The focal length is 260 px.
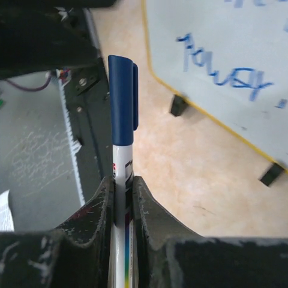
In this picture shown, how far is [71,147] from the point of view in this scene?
0.51 meters

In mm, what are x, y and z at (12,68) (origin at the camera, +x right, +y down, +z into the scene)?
(-83, -48, 160)

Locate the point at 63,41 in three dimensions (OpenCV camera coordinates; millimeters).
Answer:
(-56, -71, 177)

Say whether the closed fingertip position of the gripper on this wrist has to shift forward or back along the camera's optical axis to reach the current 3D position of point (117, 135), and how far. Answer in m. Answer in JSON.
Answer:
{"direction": "back", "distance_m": 0.024}

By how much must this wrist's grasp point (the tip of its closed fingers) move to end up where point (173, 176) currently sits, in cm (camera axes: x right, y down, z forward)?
(5.3, 2.5, 22.6)

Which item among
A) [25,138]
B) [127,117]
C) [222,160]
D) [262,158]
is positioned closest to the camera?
[127,117]

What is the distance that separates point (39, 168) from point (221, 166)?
408mm

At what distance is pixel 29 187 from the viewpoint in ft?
1.92

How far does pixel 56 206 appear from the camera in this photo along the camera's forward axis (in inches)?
20.44

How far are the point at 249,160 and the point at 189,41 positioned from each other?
15.5cm

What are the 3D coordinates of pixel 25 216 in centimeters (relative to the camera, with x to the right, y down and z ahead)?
(-27.6, 16.9, 58.6)

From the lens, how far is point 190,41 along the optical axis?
0.914 feet

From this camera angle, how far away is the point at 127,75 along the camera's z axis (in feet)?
0.39

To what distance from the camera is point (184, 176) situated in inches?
14.36

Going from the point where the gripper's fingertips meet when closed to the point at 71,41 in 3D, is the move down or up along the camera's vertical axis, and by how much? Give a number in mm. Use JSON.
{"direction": "up", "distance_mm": 93}

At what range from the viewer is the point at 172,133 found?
384mm

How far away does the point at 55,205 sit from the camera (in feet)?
1.72

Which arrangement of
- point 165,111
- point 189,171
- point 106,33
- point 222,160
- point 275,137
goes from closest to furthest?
point 275,137 < point 222,160 < point 189,171 < point 165,111 < point 106,33

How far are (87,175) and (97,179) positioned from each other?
30 millimetres

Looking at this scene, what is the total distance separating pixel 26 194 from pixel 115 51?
1.256ft

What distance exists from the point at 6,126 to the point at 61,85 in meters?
0.25

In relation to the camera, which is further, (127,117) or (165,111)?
(165,111)

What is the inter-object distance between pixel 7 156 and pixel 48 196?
221 millimetres

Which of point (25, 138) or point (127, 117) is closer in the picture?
point (127, 117)

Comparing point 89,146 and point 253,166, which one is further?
point 89,146

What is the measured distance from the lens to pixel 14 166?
641 millimetres

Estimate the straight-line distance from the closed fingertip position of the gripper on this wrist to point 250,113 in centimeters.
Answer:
17.2
